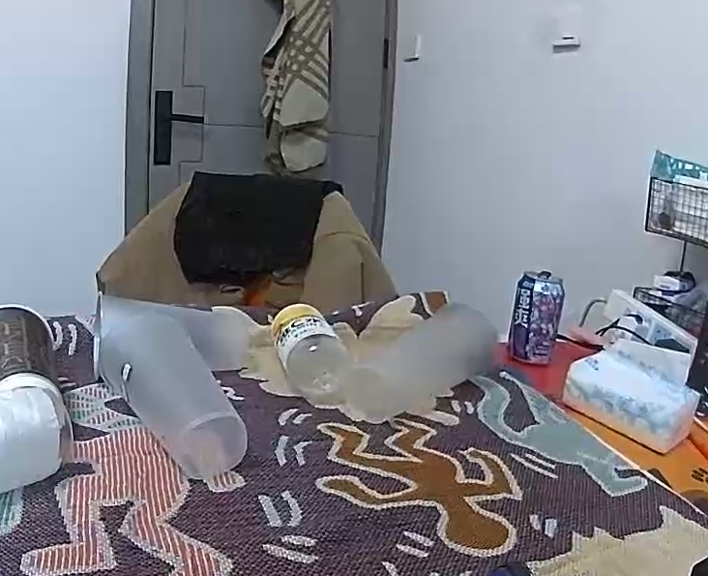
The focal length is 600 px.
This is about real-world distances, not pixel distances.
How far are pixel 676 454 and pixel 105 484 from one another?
560 mm

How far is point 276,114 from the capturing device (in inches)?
71.23

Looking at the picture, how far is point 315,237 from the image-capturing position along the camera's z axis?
1.156m

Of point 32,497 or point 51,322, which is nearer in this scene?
point 32,497

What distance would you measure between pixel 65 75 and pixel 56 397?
1559mm

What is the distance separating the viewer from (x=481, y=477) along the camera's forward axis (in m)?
0.456

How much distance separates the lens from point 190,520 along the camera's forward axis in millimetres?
355

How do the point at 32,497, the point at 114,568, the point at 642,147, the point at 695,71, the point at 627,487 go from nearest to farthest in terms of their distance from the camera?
the point at 114,568
the point at 32,497
the point at 627,487
the point at 695,71
the point at 642,147

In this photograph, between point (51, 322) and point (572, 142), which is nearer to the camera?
point (51, 322)

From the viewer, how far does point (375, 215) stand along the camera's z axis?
2166 mm

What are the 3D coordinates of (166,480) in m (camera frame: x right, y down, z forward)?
(-0.133, 0.137, 0.395)

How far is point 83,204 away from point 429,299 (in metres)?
1.339

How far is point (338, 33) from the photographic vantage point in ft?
6.379

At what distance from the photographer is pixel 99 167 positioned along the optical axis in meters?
1.719

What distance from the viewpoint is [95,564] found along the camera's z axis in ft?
0.966

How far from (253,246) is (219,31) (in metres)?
0.990

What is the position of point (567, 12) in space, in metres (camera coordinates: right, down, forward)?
(0.546, -0.694, 1.298)

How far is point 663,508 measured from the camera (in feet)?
1.405

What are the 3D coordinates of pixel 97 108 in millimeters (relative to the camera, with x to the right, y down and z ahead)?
(-760, -586, 1672)

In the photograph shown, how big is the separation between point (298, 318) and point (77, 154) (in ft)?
4.579

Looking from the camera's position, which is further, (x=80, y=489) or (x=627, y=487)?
(x=627, y=487)

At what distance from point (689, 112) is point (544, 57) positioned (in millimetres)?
466

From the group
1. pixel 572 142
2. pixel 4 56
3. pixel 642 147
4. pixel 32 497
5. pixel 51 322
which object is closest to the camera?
pixel 32 497
